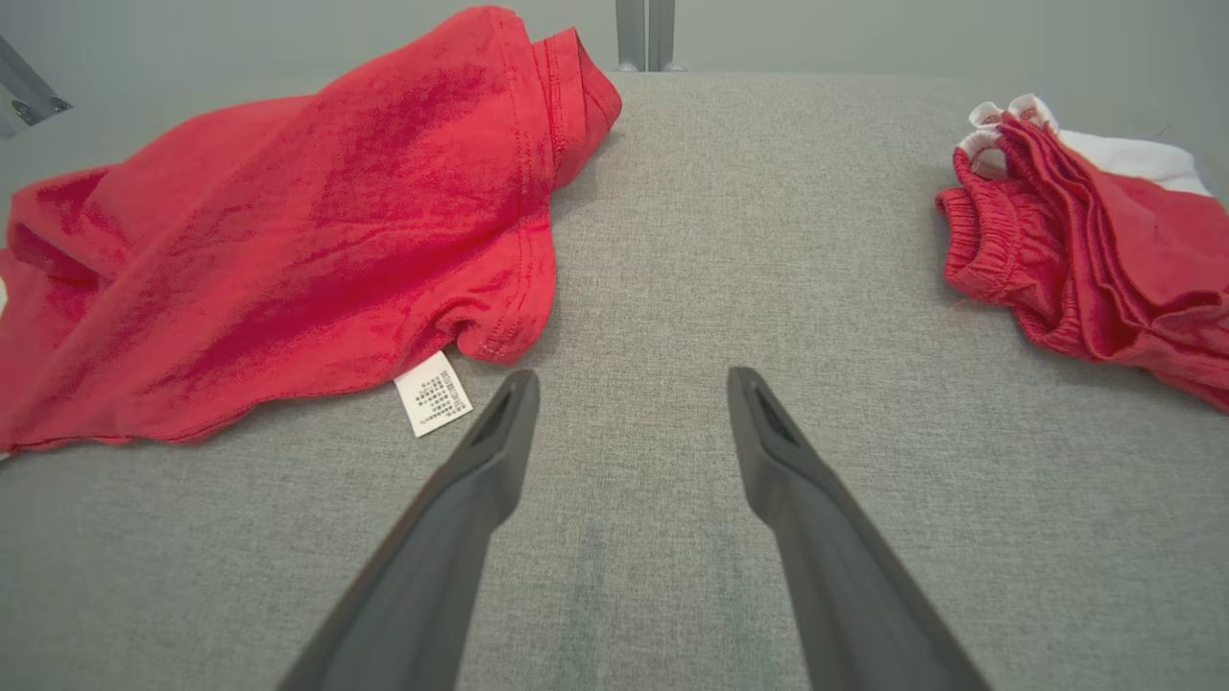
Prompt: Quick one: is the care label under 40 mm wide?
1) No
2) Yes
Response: 2

